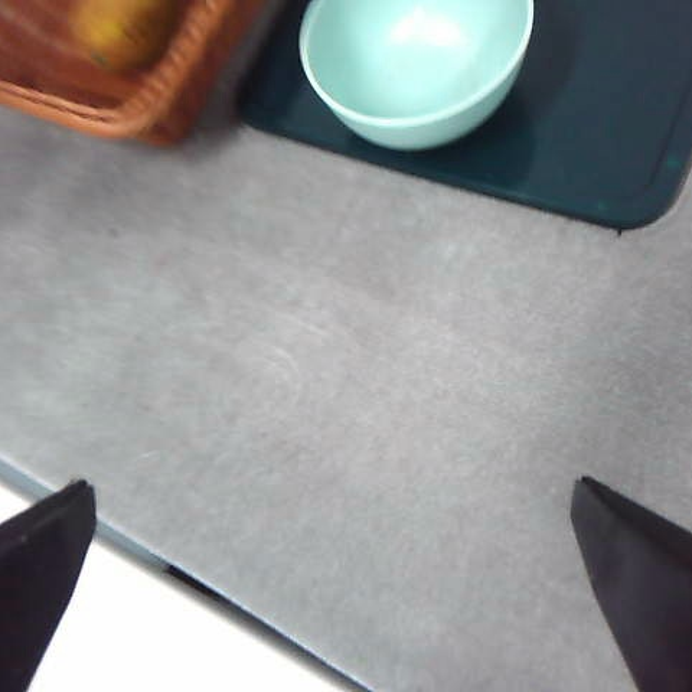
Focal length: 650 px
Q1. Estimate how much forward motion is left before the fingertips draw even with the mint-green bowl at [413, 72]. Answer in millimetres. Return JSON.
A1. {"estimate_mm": 316}

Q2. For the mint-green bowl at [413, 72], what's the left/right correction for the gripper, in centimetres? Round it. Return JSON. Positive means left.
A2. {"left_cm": -5}

